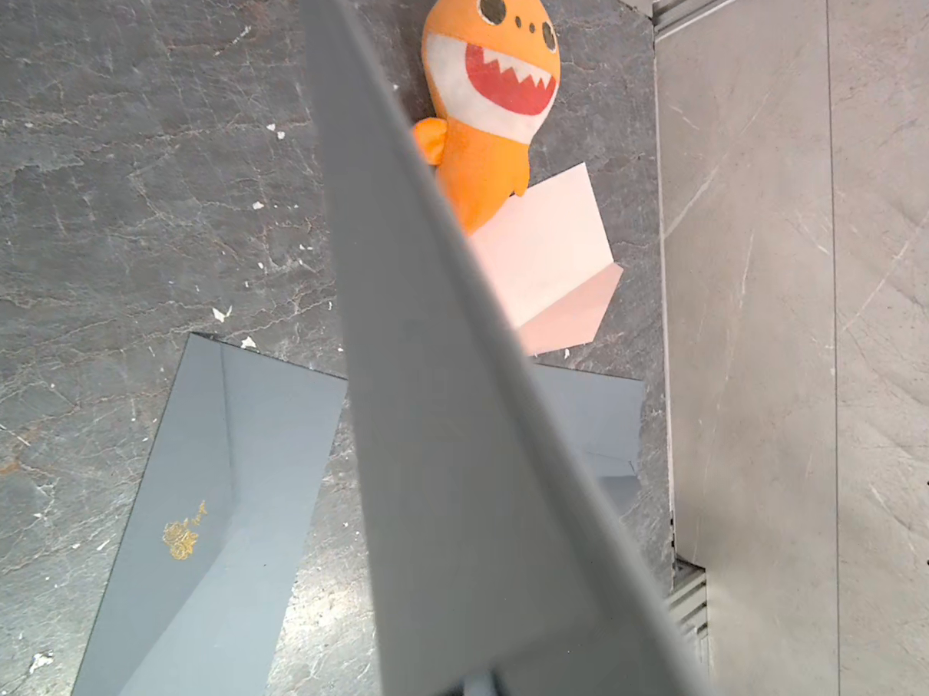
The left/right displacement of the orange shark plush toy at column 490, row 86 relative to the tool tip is 0.021 m to the left.
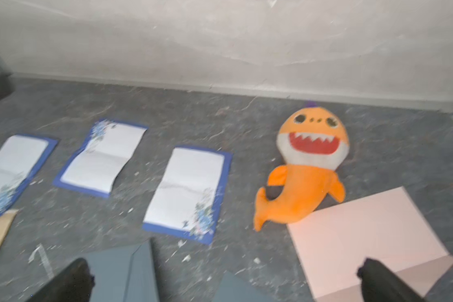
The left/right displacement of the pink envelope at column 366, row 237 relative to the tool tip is 0.216 m to the right.
